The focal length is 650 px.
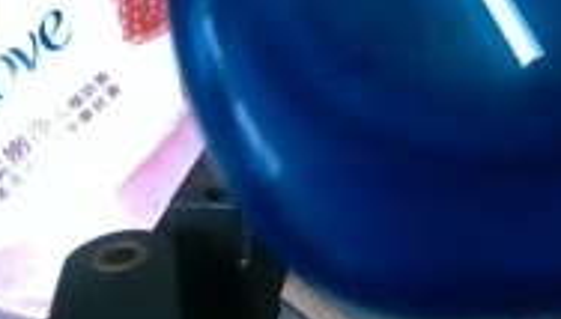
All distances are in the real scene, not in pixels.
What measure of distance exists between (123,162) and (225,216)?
6.0 cm

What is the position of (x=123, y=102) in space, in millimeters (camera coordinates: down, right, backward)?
(-12, -31, -134)

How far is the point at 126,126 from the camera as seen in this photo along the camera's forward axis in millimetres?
133

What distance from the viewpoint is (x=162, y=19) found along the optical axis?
0.14m

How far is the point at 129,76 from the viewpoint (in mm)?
135

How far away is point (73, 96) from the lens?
136 mm

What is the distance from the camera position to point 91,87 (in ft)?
0.45

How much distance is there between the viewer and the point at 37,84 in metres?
0.14

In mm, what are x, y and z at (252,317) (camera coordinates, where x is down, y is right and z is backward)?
(19, -3, -79)

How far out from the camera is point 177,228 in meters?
0.08

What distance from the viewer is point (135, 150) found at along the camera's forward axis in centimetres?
13.2

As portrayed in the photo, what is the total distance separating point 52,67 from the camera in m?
0.14

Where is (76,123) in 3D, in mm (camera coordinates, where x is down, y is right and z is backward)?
(-7, -40, -135)

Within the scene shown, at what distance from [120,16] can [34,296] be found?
0.06 meters
